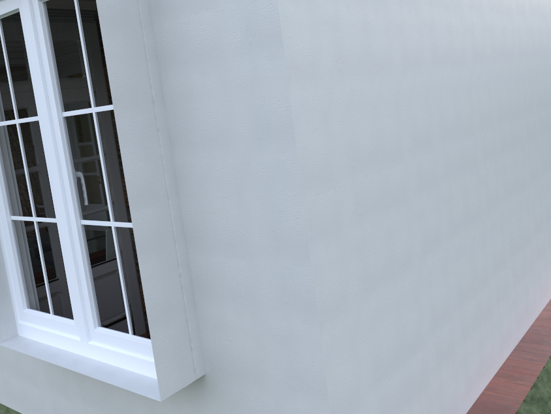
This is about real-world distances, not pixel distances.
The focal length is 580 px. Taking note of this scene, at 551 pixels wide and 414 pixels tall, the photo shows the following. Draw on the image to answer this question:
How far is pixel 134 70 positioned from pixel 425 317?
184 centimetres

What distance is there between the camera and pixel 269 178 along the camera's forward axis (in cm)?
224

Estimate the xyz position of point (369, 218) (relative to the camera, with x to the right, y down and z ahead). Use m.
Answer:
(0.41, 0.05, 2.52)

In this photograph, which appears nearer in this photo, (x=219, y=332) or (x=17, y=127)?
(x=219, y=332)

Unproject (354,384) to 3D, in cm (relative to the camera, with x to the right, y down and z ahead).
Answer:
(32, 73, 244)

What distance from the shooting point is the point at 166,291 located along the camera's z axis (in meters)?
2.57

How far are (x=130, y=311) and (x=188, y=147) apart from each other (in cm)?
303

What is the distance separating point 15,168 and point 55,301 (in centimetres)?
108

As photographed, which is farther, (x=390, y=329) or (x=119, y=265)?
(x=119, y=265)

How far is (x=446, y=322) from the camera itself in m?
3.14

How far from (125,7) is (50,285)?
2857 mm

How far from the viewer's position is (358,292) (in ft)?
8.06

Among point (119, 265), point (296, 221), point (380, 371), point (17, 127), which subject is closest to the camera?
point (296, 221)

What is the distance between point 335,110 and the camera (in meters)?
2.31

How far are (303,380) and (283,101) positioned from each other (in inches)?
43.7

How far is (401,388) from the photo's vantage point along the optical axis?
2.76 metres

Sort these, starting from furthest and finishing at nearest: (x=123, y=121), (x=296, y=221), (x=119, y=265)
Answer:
(x=119, y=265) > (x=123, y=121) > (x=296, y=221)

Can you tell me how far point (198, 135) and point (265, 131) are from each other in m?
0.38

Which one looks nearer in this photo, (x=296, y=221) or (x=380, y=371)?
(x=296, y=221)

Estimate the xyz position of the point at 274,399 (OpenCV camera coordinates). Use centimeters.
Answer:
(0, 80, 250)

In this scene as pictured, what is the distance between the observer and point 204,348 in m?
2.73

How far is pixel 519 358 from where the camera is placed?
3.86 metres

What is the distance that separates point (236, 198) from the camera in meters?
2.38
